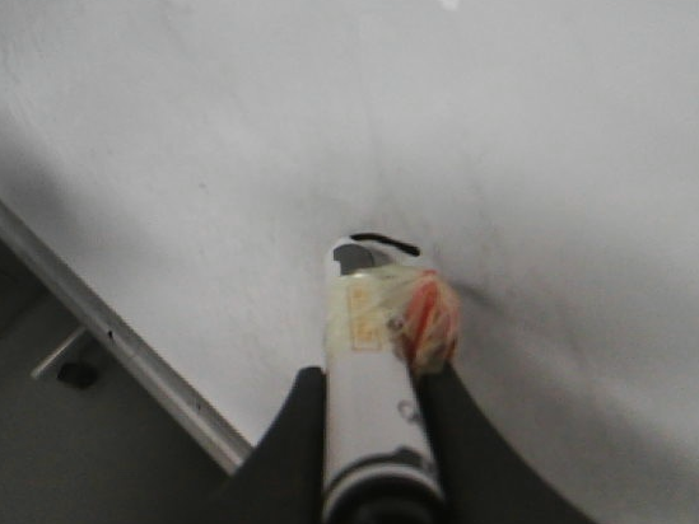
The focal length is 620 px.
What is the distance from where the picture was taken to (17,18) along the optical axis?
0.273 meters

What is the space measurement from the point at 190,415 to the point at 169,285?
0.191 ft

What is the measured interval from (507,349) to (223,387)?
12.7cm

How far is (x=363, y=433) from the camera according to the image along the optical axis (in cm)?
8.4

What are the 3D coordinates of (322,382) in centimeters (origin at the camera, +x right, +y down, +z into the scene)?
(-0.4, 2.0, 10.5)

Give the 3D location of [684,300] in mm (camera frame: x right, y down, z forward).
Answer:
(78, 9, 145)

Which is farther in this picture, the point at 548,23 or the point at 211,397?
the point at 211,397

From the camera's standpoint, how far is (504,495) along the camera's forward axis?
0.071 metres

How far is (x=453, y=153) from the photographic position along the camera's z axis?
16.9cm

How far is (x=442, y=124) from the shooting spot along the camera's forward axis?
6.62 inches

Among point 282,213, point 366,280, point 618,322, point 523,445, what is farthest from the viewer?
point 282,213

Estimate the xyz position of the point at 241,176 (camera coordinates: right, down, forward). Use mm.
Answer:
(-38, -30, 217)

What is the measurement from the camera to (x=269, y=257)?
0.720 feet

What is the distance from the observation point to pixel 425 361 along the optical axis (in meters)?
0.108

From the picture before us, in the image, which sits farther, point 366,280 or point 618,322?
point 618,322

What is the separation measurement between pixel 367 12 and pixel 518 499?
140 millimetres

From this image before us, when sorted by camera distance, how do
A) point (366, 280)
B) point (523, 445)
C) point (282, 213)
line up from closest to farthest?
point (366, 280), point (523, 445), point (282, 213)

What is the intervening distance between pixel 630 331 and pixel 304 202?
104 mm

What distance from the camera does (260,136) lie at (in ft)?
0.677

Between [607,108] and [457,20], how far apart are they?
0.044m

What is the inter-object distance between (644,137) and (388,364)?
0.283 feet

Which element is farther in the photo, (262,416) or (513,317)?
(262,416)

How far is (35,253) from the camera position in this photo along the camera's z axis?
12.76 inches
